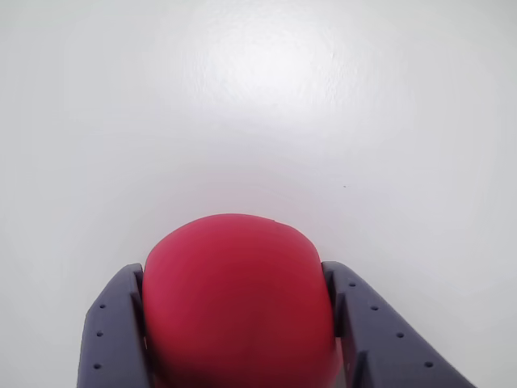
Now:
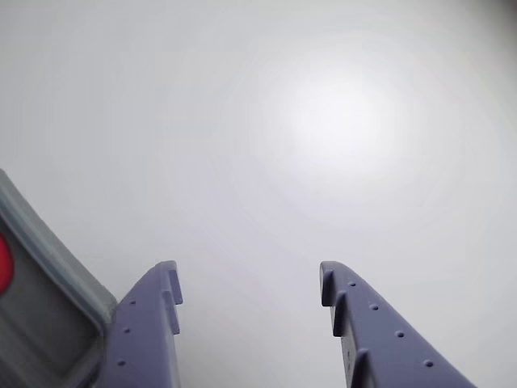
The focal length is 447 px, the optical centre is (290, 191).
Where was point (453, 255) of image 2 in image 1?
[397, 232]
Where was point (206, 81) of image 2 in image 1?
out of view
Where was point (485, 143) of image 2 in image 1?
[395, 19]
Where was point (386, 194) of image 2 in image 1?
[234, 166]
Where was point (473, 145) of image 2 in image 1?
[374, 29]
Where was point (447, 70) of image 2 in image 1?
out of view
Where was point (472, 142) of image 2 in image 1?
[370, 24]
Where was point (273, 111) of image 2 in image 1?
[38, 104]
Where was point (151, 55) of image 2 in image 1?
out of view
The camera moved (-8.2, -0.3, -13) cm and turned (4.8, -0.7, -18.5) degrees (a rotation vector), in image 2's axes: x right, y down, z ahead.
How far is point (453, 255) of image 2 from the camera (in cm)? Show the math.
In image 1: (397, 232)
Lens distortion: too large to triangulate
Depth by eye ≈ 29.3 cm
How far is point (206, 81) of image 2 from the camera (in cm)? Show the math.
In image 1: out of view, so can't triangulate
Depth by eye ≈ 29.7 cm
